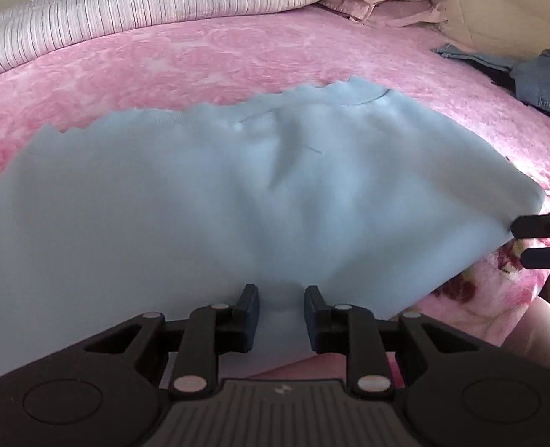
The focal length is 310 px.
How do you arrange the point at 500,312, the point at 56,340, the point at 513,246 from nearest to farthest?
the point at 56,340, the point at 500,312, the point at 513,246

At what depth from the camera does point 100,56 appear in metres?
0.445

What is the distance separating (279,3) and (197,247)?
2.470 ft

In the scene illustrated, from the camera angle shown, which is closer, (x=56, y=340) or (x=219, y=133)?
(x=56, y=340)

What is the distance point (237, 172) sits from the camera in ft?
0.714

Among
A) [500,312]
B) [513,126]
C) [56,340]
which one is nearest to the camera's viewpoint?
[56,340]

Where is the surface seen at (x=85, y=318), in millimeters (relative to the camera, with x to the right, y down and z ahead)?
(-103, 51, 143)

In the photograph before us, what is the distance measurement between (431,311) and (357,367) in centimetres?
13.8

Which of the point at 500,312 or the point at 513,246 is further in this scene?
the point at 513,246

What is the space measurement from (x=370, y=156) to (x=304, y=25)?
22.27 inches

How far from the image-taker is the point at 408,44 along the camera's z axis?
0.661 meters

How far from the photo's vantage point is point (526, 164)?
0.340 meters

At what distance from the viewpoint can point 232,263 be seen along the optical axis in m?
0.172

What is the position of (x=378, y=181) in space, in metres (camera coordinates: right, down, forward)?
(0.076, -0.031, 0.221)

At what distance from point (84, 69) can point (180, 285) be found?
46.5cm

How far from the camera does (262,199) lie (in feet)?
0.656

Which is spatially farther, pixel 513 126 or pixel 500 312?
pixel 513 126

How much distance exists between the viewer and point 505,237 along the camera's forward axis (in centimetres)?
20.2

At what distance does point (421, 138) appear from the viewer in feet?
0.881

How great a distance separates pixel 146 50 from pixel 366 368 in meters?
0.574

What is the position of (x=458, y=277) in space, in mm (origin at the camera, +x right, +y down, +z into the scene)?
(133, 39, 198)

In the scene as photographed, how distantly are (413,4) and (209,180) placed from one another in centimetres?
100.6

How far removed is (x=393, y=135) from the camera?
26.8cm
